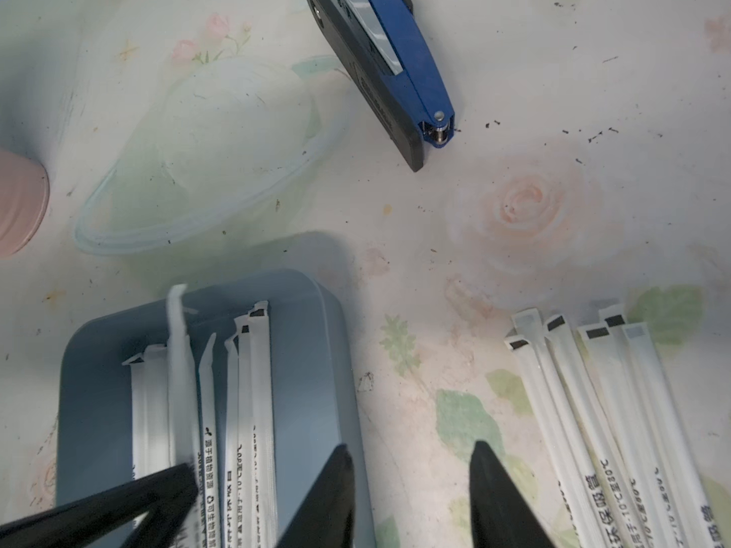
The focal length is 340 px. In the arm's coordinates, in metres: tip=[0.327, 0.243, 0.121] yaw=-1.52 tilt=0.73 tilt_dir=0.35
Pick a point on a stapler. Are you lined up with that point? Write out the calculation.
Stapler: at (363, 10)
Spot straight below the gripper: (450, 399)
Error right in the image: about -0.053 m
Error up in the image: about 0.241 m
Image right, in the arm's axes = (cos(yaw), sin(yaw)) = (cos(-1.52), sin(-1.52)) = (0.051, -0.999)
Image up, in the arm's axes = (-sin(yaw), cos(yaw)) = (0.999, 0.051)
Move = error right * image right + error up * image up = -0.053 * (0.051, -0.999) + 0.241 * (0.999, 0.051) = (0.238, 0.065) m
New position = tip + move = (0.327, 0.243) + (0.238, 0.065) = (0.565, 0.308) m
Distance to move = sqrt(0.238^2 + 0.065^2) = 0.247 m
Lined up (within 0.02 m)? 0.247 >= 0.02, so no
